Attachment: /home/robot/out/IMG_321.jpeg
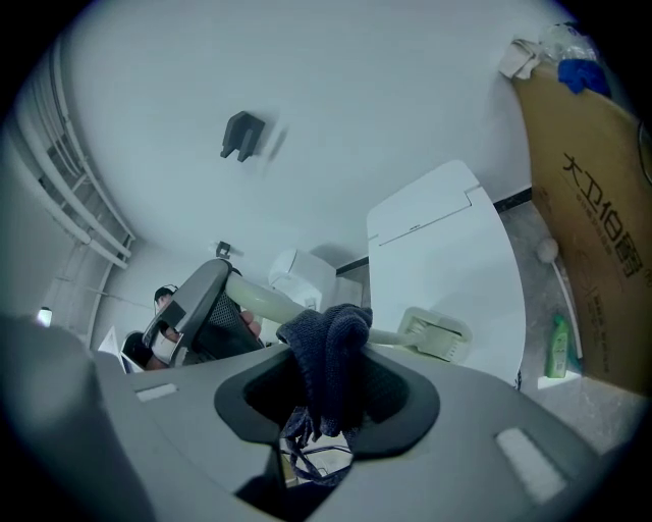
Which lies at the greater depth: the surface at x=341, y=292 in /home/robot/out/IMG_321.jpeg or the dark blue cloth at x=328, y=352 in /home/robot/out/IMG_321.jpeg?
surface at x=341, y=292 in /home/robot/out/IMG_321.jpeg
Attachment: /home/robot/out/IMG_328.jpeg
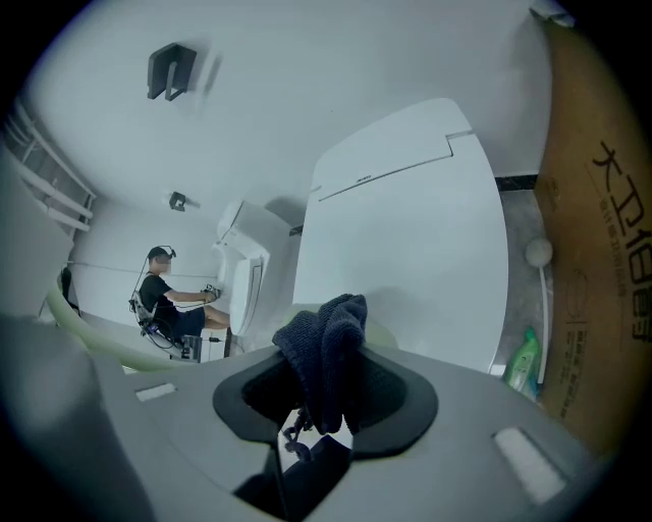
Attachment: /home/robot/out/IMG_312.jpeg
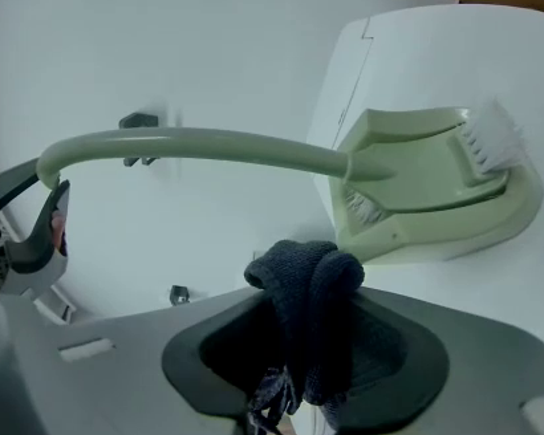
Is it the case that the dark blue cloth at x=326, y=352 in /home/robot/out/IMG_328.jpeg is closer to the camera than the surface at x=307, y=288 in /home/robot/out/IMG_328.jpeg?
Yep.
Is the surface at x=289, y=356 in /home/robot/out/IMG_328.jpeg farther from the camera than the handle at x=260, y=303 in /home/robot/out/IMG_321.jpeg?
Nope.
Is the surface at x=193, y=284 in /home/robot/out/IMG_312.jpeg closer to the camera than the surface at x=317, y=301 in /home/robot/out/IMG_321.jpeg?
Nope.
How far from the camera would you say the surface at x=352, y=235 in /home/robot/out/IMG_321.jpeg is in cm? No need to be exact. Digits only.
96
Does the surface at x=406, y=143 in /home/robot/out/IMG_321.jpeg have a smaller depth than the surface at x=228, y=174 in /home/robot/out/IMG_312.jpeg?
Yep.
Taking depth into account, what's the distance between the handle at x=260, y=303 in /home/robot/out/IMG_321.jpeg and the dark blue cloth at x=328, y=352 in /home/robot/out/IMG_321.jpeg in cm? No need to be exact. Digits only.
8
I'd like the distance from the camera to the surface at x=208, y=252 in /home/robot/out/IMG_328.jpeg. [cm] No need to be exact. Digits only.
196
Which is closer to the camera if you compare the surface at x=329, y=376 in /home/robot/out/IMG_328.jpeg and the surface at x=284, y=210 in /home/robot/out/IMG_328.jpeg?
surface at x=329, y=376 in /home/robot/out/IMG_328.jpeg
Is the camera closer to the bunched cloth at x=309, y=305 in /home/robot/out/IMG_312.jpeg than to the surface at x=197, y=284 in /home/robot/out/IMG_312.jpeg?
Yep.
